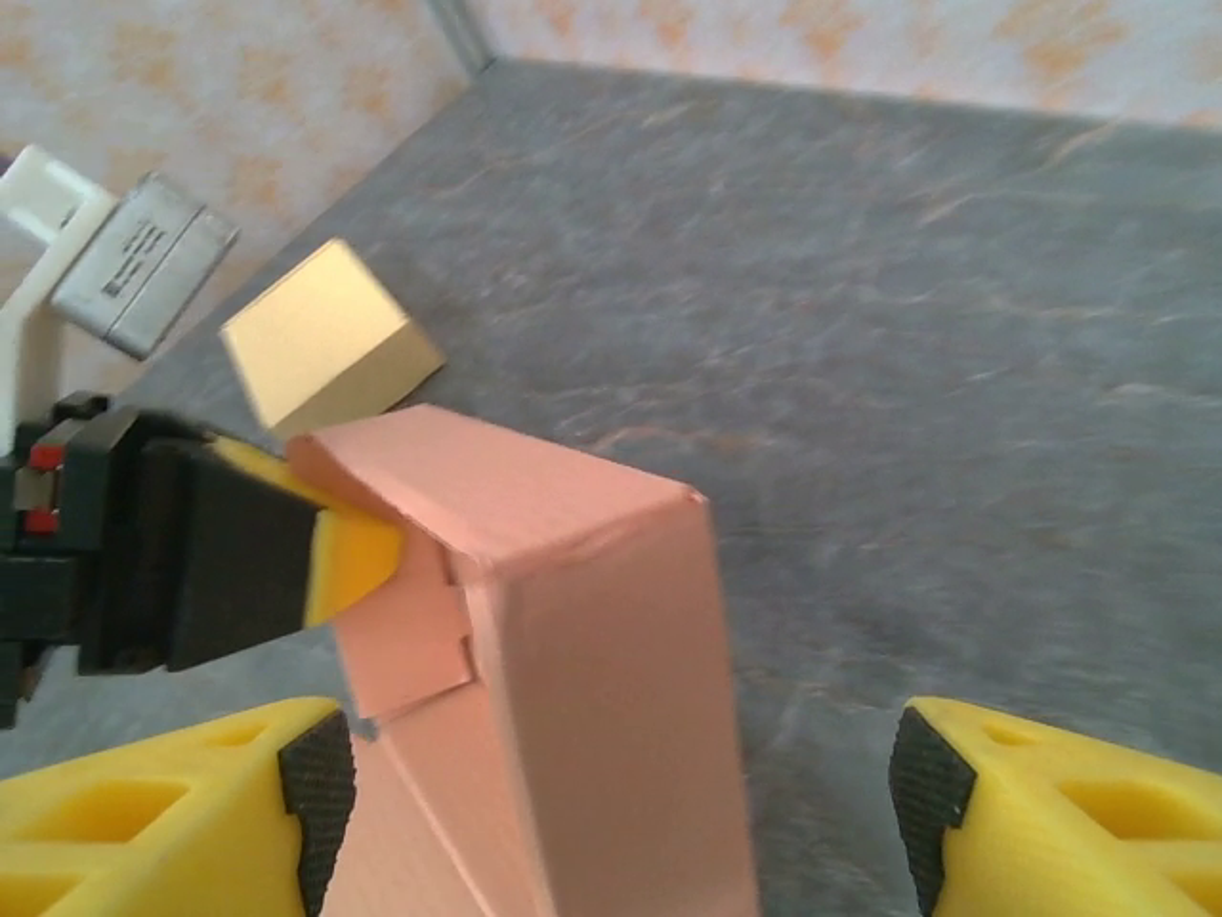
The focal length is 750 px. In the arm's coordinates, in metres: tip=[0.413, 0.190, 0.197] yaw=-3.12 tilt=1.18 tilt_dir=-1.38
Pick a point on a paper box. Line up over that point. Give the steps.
Paper box: at (548, 772)
Spot straight below the gripper: (735, 830)
Error right in the picture ≈ -0.019 m
Error up in the picture ≈ 0.002 m
Picture right, in the arm's axes = (cos(yaw), sin(yaw)) = (cos(-3.12), sin(-3.12)) = (-1.000, -0.022)
Picture up, in the arm's axes = (-sin(yaw), cos(yaw)) = (0.022, -1.000)
Move = error right · picture right + error up · picture up = -0.019 · (-1.000, -0.022) + 0.002 · (0.022, -1.000) = (0.019, -0.002) m
Goal = tip + move = (0.413, 0.190) + (0.019, -0.002) = (0.432, 0.188) m
Length of the move = √(0.019² + (-0.002)²) = 0.019 m
Already lined up (within 0.02 m)? 0.019 < 0.02, so yes
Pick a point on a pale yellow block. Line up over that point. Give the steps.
Pale yellow block: at (325, 352)
Spot straight below the gripper: (735, 830)
Error right in the picture ≈ -0.242 m
Error up in the picture ≈ 0.296 m
Picture right, in the arm's axes = (cos(yaw), sin(yaw)) = (cos(-3.12), sin(-3.12)) = (-1.000, -0.022)
Picture up, in the arm's axes = (-sin(yaw), cos(yaw)) = (0.022, -1.000)
Move = error right · picture right + error up · picture up = -0.242 · (-1.000, -0.022) + 0.296 · (0.022, -1.000) = (0.249, -0.291) m
Goal = tip + move = (0.413, 0.190) + (0.249, -0.291) = (0.662, -0.101) m
Length of the move = √(0.249² + (-0.291)²) = 0.383 m
Already lined up (within 0.02 m)? 0.383 ≥ 0.02, so no
